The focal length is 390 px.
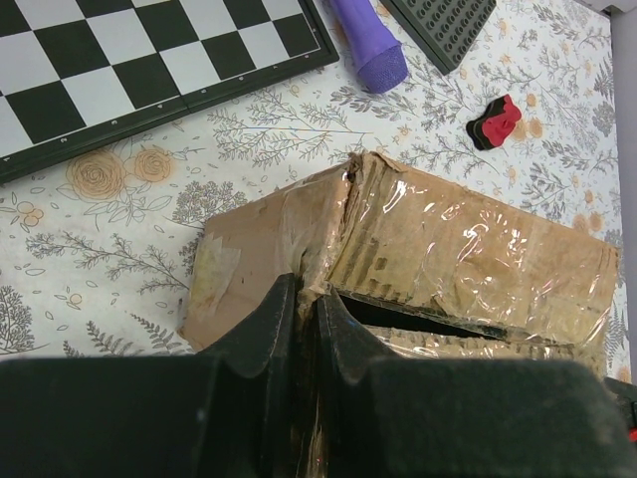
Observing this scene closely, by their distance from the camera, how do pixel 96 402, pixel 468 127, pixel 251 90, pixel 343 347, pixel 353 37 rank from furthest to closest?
pixel 468 127 → pixel 353 37 → pixel 251 90 → pixel 343 347 → pixel 96 402

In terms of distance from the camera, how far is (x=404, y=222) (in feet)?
0.477

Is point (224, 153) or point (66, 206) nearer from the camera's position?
point (66, 206)

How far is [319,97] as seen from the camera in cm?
38.1

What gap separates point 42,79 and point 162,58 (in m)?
0.083

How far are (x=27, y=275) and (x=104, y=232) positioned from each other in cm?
5.6

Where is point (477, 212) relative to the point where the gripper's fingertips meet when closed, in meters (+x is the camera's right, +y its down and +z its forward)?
(0.070, -0.030, 0.011)

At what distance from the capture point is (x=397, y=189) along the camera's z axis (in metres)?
0.141

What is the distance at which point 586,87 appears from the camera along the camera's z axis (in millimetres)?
594

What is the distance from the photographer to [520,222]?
17.0cm

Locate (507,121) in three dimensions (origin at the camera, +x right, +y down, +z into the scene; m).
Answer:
(0.237, -0.145, 0.467)

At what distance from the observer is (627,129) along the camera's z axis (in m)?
0.637

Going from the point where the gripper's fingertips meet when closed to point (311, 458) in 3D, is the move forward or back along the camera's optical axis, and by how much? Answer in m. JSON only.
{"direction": "back", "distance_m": 0.037}

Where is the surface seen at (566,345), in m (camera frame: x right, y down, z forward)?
(0.120, 0.048, 0.181)

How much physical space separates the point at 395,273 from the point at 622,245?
640 millimetres

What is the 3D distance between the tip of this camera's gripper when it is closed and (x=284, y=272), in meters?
0.011

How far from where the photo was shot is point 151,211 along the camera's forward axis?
30.5 cm

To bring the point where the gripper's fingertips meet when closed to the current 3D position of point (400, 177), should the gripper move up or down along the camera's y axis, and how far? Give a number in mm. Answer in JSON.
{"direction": "up", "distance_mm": 41}

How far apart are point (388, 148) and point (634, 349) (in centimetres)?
52.9

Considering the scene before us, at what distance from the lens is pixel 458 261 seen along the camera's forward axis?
0.520 ft

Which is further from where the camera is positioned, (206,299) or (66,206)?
(66,206)

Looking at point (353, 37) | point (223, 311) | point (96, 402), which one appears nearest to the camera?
point (96, 402)

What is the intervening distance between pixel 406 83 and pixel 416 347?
35.9cm

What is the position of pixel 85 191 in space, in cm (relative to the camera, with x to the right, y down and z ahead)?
(-16.7, -3.8, 28.6)

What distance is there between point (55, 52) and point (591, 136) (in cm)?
68.6

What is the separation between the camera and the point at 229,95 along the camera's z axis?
1.053 feet

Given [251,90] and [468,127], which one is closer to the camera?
[251,90]
